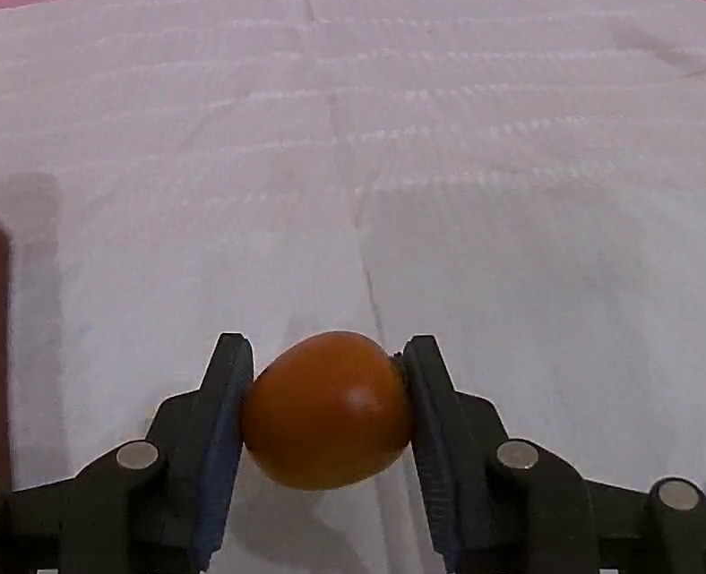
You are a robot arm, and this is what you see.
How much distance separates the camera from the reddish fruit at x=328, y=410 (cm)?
around 9.6cm
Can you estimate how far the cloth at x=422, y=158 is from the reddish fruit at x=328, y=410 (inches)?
around 4.3in
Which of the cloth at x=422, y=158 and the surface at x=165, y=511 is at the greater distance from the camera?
the cloth at x=422, y=158
